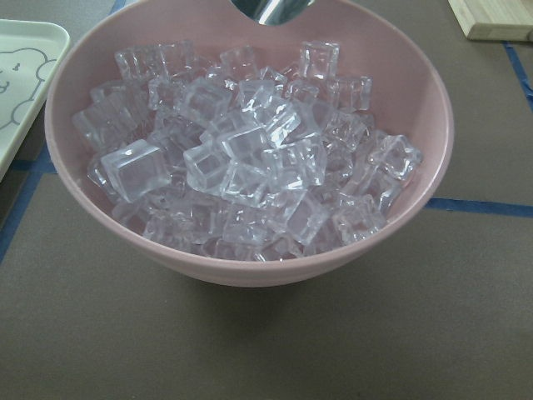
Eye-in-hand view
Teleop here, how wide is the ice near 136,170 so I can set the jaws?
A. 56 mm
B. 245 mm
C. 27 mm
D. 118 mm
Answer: C. 27 mm
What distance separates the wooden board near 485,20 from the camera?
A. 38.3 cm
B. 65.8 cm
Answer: A. 38.3 cm
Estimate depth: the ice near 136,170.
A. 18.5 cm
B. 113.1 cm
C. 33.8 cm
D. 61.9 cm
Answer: A. 18.5 cm
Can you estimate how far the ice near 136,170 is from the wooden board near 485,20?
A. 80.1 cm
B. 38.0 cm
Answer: B. 38.0 cm
